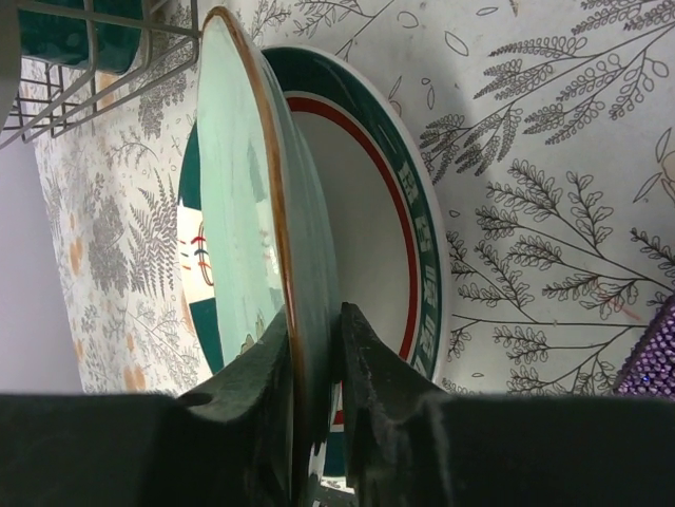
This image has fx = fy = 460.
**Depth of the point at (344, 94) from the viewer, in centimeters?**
17.6 cm

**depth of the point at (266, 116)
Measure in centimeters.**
12.1 cm

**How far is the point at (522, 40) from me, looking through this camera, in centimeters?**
14.3 cm

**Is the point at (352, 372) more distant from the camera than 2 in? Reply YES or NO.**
YES

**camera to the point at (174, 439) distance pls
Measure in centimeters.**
3.5 cm

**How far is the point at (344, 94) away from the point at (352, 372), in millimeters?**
118 mm

